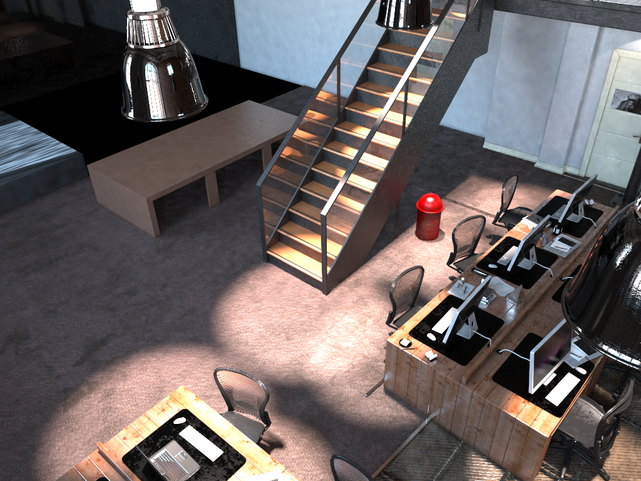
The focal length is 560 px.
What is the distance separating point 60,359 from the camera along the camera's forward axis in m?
6.61

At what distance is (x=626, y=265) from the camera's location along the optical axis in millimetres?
1360

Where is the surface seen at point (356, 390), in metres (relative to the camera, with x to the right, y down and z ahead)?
(0.40, 1.65, 6.13)

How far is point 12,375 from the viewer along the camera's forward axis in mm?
6413

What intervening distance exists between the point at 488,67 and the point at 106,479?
9436 mm

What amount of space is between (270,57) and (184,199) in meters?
6.36

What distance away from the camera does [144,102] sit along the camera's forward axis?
107 inches

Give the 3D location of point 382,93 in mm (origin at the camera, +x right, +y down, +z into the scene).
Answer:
(889, -2095, 7922)

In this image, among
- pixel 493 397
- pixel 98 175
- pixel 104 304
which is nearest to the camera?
pixel 493 397

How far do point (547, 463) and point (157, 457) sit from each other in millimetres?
3666

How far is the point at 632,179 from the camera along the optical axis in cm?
891

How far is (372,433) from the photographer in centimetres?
570

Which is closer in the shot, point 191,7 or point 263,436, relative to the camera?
point 263,436

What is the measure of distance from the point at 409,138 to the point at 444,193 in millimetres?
2229

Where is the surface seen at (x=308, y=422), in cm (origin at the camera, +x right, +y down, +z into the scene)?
(-13, 191, 582)

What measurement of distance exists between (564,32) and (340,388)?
694cm

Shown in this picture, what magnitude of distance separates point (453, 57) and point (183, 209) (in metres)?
4.87

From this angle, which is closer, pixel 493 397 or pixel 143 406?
pixel 493 397

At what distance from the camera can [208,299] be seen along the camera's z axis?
7.43 m

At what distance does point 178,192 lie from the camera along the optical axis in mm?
9754

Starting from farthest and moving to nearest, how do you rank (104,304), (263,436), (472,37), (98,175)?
(98,175), (472,37), (104,304), (263,436)

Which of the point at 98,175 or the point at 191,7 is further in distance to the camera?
the point at 191,7

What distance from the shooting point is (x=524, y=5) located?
26.1 ft
